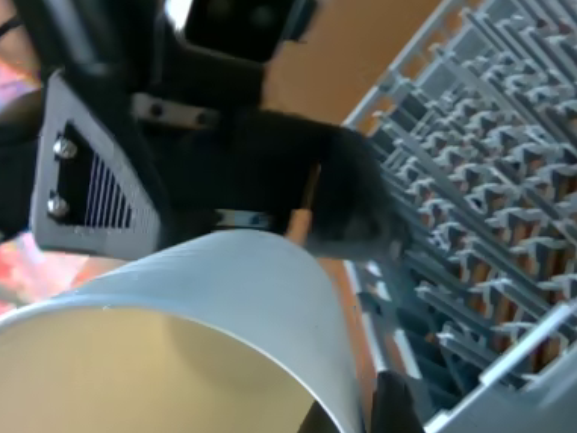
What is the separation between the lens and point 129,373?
0.406ft

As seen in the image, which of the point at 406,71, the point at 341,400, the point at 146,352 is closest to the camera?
the point at 341,400

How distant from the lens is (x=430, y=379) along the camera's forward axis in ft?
1.213

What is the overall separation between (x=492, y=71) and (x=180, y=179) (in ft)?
1.562

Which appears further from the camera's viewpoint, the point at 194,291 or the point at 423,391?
the point at 423,391

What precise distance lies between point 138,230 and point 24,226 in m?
0.166

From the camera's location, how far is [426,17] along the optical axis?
2.476ft

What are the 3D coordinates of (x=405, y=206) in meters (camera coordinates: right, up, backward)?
(0.139, 0.012, -0.572)

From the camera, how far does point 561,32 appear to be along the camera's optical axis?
0.463 meters

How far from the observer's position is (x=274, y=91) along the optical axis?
0.856 metres

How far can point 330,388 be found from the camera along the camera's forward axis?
0.241ft

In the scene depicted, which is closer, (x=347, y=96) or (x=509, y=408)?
(x=509, y=408)

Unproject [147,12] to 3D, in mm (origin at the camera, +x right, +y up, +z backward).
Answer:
(-67, 99, -253)

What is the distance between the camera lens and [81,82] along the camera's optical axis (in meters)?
0.180

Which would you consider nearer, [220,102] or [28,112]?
[220,102]

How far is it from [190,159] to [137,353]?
114 mm

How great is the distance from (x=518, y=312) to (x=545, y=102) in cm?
23.3

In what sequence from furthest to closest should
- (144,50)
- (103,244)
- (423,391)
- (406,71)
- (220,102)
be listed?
(406,71)
(423,391)
(144,50)
(220,102)
(103,244)

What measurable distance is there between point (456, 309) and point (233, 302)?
15.12 inches

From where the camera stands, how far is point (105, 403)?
0.118 m

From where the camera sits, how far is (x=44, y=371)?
0.107 meters

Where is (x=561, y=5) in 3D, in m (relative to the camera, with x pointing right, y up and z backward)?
(0.266, 0.207, -0.456)

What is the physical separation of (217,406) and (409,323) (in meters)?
0.332
